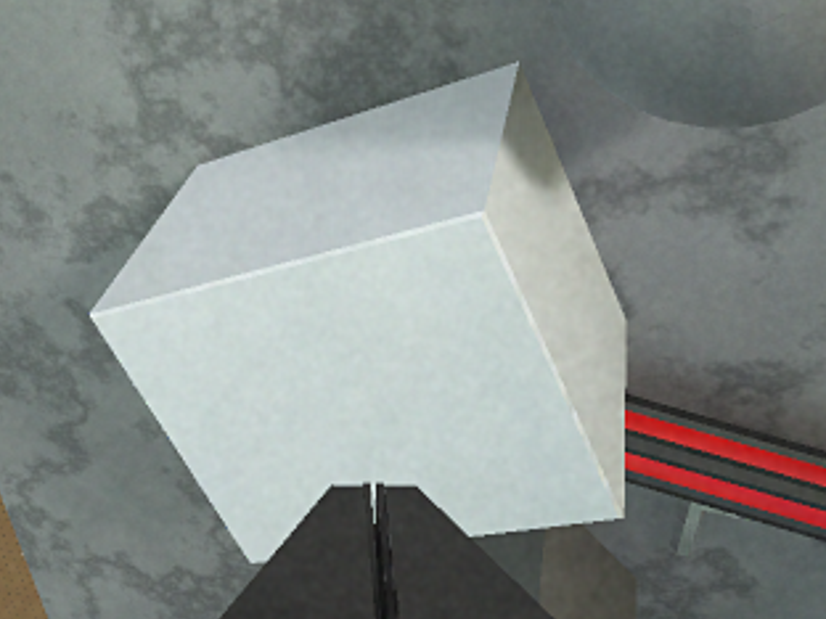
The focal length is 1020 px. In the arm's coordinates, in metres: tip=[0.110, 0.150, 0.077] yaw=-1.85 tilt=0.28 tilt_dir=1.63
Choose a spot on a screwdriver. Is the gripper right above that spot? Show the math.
Screwdriver: pixel (769, 480)
Where the gripper would land: (445, 243)
Gap right in the image ~ 0.082 m
Gap up in the image ~ -0.092 m
Image right, in the arm's axes = (cos(yaw), sin(yaw)) = (cos(-1.85), sin(-1.85)) = (-0.276, -0.961)
Image up, in the arm's axes = (-sin(yaw), cos(yaw)) = (0.961, -0.276)
Move = gap right * image right + gap up * image up = 0.082 * (-0.276, -0.961) + (-0.092) * (0.961, -0.276) = (-0.111, -0.053) m
Target = tip + move = (0.110, 0.150) + (-0.111, -0.053) = (-0.001, 0.097) m
Length of the move = sqrt((-0.111)**2 + (-0.053)**2) = 0.123 m
Lined up (within 0.02 m)? 0.123 >= 0.02, so no
